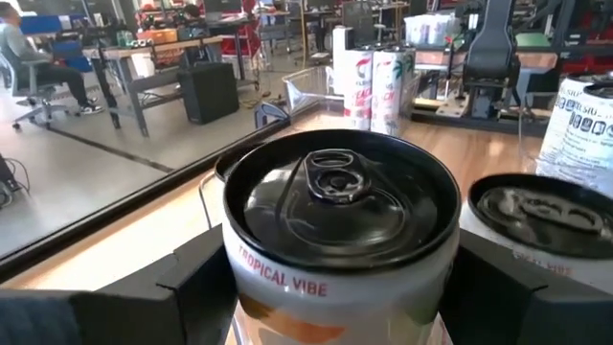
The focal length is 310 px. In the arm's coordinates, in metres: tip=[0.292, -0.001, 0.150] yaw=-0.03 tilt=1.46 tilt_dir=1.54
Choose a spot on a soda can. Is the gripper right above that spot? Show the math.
Soda can: at (337, 195)
Going straight down, the gripper lands at: (337, 229)
Gap right in the image ≈ -0.001 m
Gap up in the image ≈ -0.022 m, after correcting for the viewing angle (in raw pixels, the point is above the landing spot)
Image right, in the arm's axes = (cos(yaw), sin(yaw)) = (cos(-0.03), sin(-0.03)) = (1.000, -0.030)
Image up, in the arm's axes = (-sin(yaw), cos(yaw)) = (0.030, 1.000)
Move = gap right × image right + gap up × image up = -0.001 × (1.000, -0.030) + (-0.022) × (0.030, 1.000) = (-0.002, -0.022) m
New position = tip + move = (0.292, -0.001) + (-0.002, -0.022) = (0.290, -0.023) m
Length of the move = √((-0.002)² + (-0.022)²) = 0.022 m
Lined up (within 0.02 m)? 0.022 ≥ 0.02, so no
